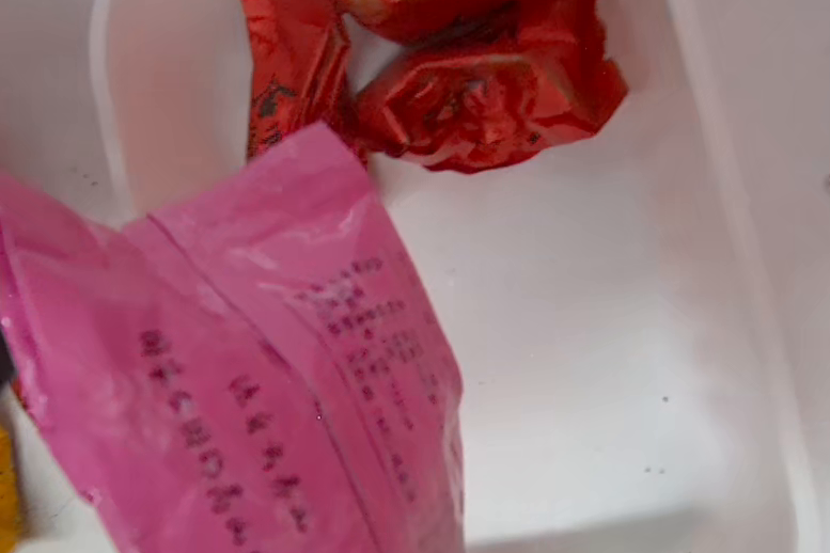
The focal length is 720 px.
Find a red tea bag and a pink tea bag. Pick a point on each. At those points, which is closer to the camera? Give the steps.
Red tea bag: pixel (471, 101), depth ≈ 22.5 cm
Pink tea bag: pixel (237, 368), depth ≈ 8.8 cm
Depths: 8.8 < 22.5
Closer: pink tea bag
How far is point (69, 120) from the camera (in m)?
0.301
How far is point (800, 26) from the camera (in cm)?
22.4
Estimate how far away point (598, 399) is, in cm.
24.1
